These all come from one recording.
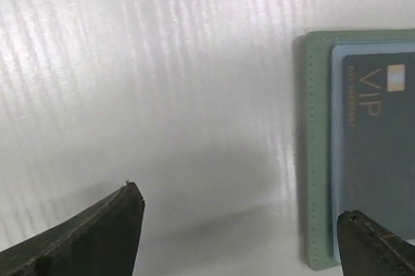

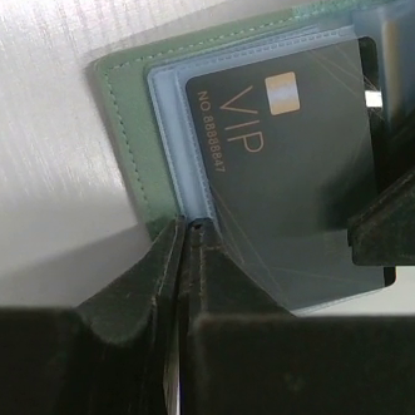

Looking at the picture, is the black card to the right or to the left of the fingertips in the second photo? Right.
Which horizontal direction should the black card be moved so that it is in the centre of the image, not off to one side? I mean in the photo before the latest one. Left.
